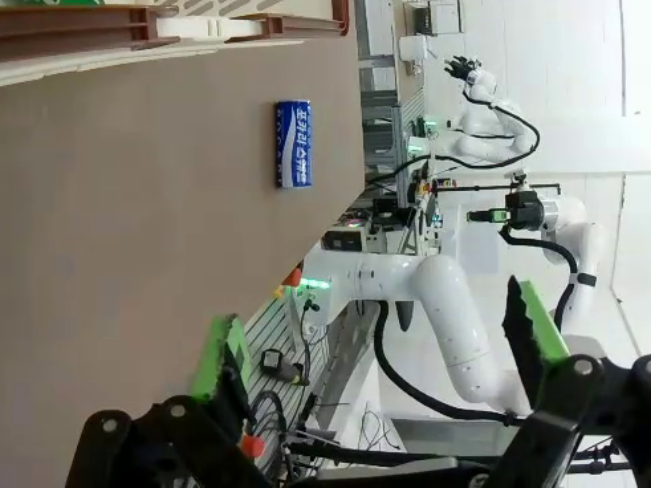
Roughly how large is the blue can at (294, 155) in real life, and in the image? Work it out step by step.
True size ≈ 12.8 cm
Opposite edges: (294, 101), (294, 187)
Size in pixels = 187 - 101 = 86 px
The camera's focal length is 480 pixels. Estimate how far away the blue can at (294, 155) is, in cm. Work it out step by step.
Depth = focal length · true size / size in pixels = 480 · 12.8 / 86 = 71.4 cm
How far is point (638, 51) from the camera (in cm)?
334.2
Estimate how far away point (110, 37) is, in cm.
13.0
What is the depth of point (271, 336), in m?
1.011
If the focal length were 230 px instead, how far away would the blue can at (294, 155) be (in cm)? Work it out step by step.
Depth = focal length · true size / size in pixels = 230 · 12.8 / 86 = 34.2 cm
